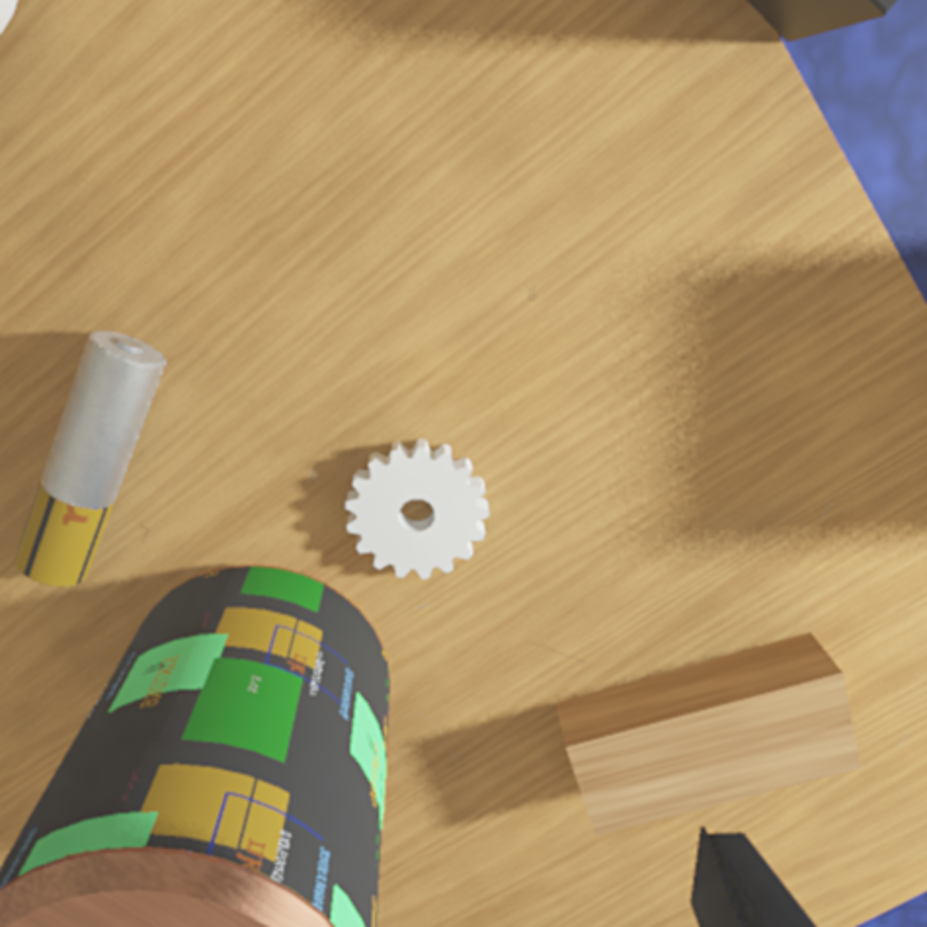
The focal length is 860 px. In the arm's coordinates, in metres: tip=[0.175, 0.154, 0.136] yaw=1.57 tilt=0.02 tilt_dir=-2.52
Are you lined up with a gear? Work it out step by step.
Gear: at (406, 484)
Going straight down, the gripper lands at: (375, 519)
Error right in the image ≈ 0.008 m
Error up in the image ≈ 0.010 m
Image right, in the arm's axes = (cos(yaw), sin(yaw)) = (cos(1.57), sin(1.57)) = (0.001, 1.000)
Image up, in the arm's axes = (-sin(yaw), cos(yaw)) = (-1.000, 0.001)
Move = error right × image right + error up × image up = 0.008 × (0.001, 1.000) + 0.010 × (-1.000, 0.001) = (-0.010, 0.008) m
New position = tip + move = (0.175, 0.154) + (-0.010, 0.008) = (0.165, 0.162) m
Length of the move = √((-0.010)² + 0.008²) = 0.013 m
Lined up (within 0.02 m)? 0.013 < 0.02, so yes
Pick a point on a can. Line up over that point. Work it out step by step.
Can: at (203, 820)
Going straight down, the gripper lands at: (375, 519)
Error right in the image ≈ -0.026 m
Error up in the image ≈ -0.015 m
Image right, in the arm's axes = (cos(yaw), sin(yaw)) = (cos(1.57), sin(1.57)) = (0.001, 1.000)
Image up, in the arm's axes = (-sin(yaw), cos(yaw)) = (-1.000, 0.001)
Move = error right × image right + error up × image up = -0.026 × (0.001, 1.000) + (-0.015) × (-1.000, 0.001) = (0.015, -0.026) m
New position = tip + move = (0.175, 0.154) + (0.015, -0.026) = (0.190, 0.128) m
Length of the move = √(0.015² + (-0.026)²) = 0.030 m
Lined up before moving (within 0.02 m)? 0.030 ≥ 0.02, so no
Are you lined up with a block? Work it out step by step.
Block: at (709, 734)
Going straight down, the gripper lands at: (375, 519)
Error right in the image ≈ 0.089 m
Error up in the image ≈ -0.060 m
Image right, in the arm's axes = (cos(yaw), sin(yaw)) = (cos(1.57), sin(1.57)) = (0.001, 1.000)
Image up, in the arm's axes = (-sin(yaw), cos(yaw)) = (-1.000, 0.001)
Move = error right × image right + error up × image up = 0.089 × (0.001, 1.000) + (-0.060) × (-1.000, 0.001) = (0.060, 0.089) m
New position = tip + move = (0.175, 0.154) + (0.060, 0.089) = (0.235, 0.243) m
Length of the move = √(0.060² + 0.089²) = 0.107 m
Lined up (within 0.02 m)? 0.107 ≥ 0.02, so no
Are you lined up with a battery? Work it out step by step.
Battery: at (88, 457)
Going straight down, the gripper lands at: (375, 519)
Error right in the image ≈ -0.068 m
Error up in the image ≈ 0.023 m
Image right, in the arm's axes = (cos(yaw), sin(yaw)) = (cos(1.57), sin(1.57)) = (0.001, 1.000)
Image up, in the arm's axes = (-sin(yaw), cos(yaw)) = (-1.000, 0.001)
Move = error right × image right + error up × image up = -0.068 × (0.001, 1.000) + 0.023 × (-1.000, 0.001) = (-0.023, -0.068) m
New position = tip + move = (0.175, 0.154) + (-0.023, -0.068) = (0.152, 0.086) m
Length of the move = √((-0.023)² + (-0.068)²) = 0.072 m
Lined up (within 0.02 m)? 0.072 ≥ 0.02, so no
